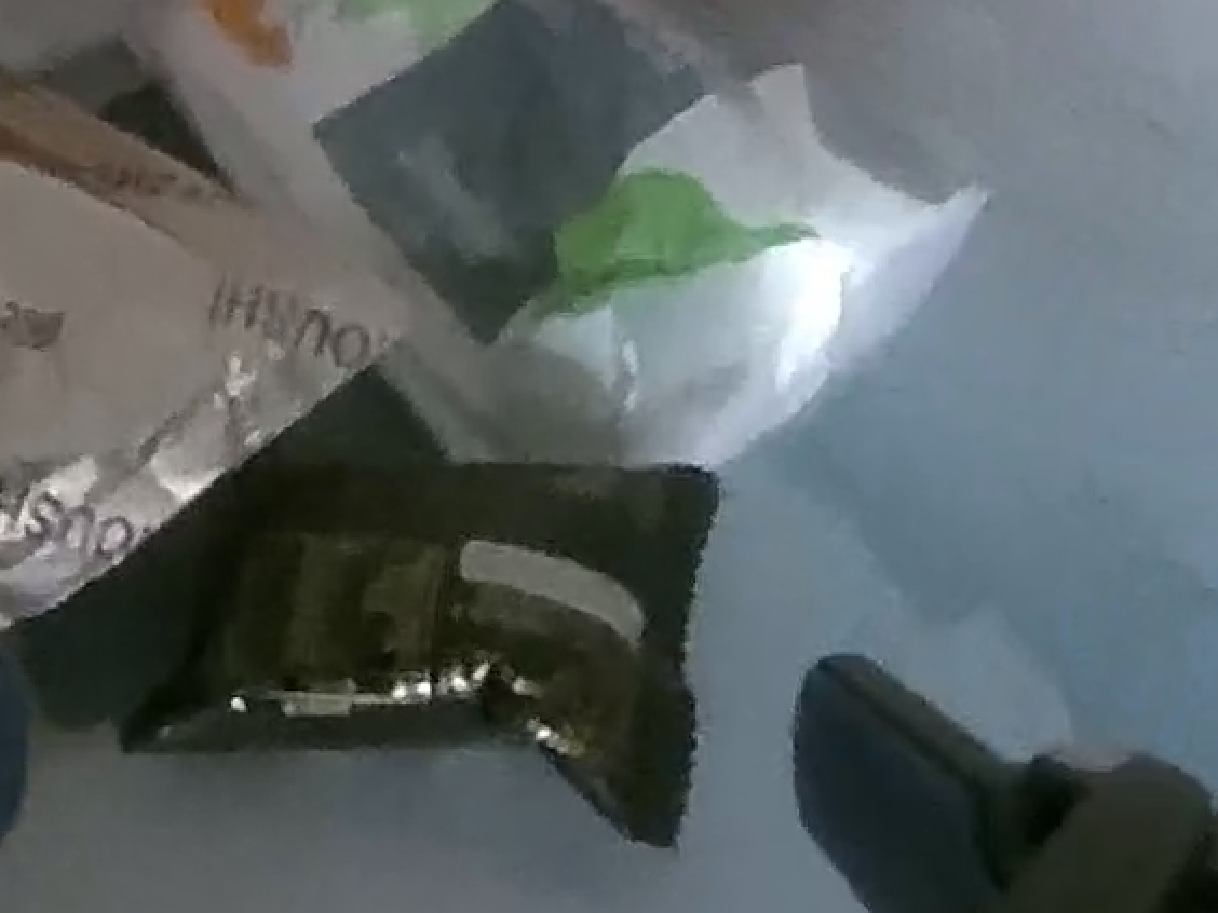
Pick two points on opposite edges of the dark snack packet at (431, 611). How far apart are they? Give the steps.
True span ≈ 6.0 cm
Opposite edges: (221, 572), (683, 658)
Span in the image = √((683 − 221)² + (658 − 572)²) = 470 px
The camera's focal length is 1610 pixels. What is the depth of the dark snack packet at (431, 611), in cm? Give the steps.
Distance = focal length × true span ÷ span in the image = 1610 × 6.0 ÷ 470 = 20.6 cm
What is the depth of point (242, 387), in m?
0.201
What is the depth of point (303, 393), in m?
0.202
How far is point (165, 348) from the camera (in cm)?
20.2
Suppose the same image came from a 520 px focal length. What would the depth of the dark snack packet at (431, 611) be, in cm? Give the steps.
Distance = focal length × true span ÷ span in the image = 520 × 6.0 ÷ 470 = 6.6 cm
